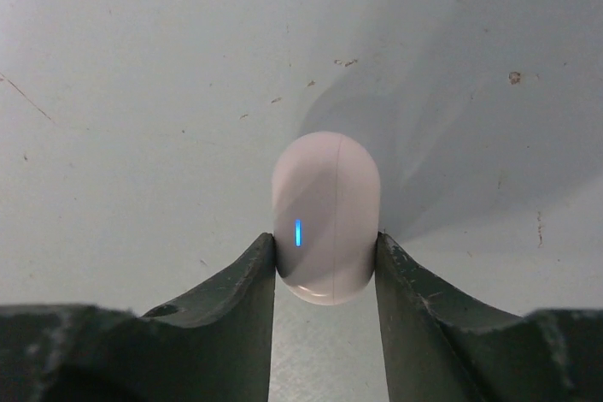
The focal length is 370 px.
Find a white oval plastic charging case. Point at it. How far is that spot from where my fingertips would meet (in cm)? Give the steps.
Where the fingertips would meet: at (327, 240), depth ≈ 14.9 cm
White oval plastic charging case: at (325, 198), depth ≈ 12.4 cm
Ahead = object depth - fingertip depth = 12.4 - 14.9 = -2.5 cm
Right of the fingertips ≈ 0.0 cm
Down from the fingertips ≈ -1.7 cm
Total distance = √(ahead² + right² + down²) = √((-2.5)² + 0.0² + (-1.7)²) = 3.0 cm
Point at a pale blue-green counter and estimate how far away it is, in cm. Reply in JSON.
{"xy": [92, 120], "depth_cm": 15.8}
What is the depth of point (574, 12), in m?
0.116
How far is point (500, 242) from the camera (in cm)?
14.3
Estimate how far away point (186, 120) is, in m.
0.150
